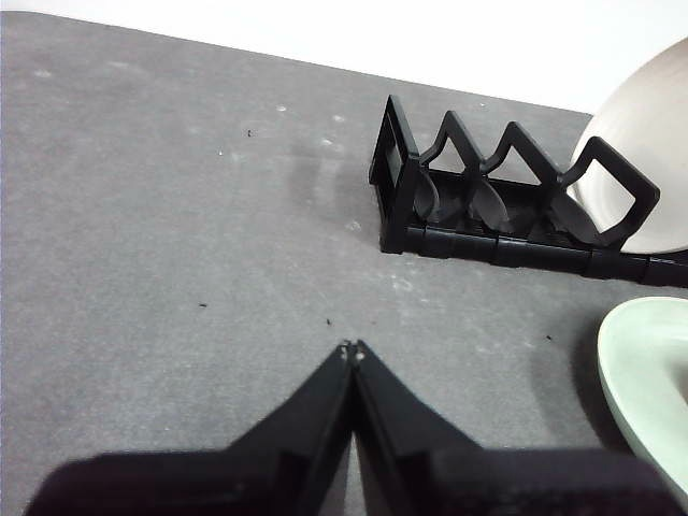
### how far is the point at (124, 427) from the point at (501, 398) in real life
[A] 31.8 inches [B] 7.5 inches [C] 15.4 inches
B

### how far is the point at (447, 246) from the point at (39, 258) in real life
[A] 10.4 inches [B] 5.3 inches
A

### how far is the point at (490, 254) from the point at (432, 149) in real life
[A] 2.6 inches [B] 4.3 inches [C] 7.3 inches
B

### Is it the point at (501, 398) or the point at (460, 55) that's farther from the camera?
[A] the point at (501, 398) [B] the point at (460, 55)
B

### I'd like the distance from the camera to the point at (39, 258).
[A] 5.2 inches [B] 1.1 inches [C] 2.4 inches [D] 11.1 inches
D

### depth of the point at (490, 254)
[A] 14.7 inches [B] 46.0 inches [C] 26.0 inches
A

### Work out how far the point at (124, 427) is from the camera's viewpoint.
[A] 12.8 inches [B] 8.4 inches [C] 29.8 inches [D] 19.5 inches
B

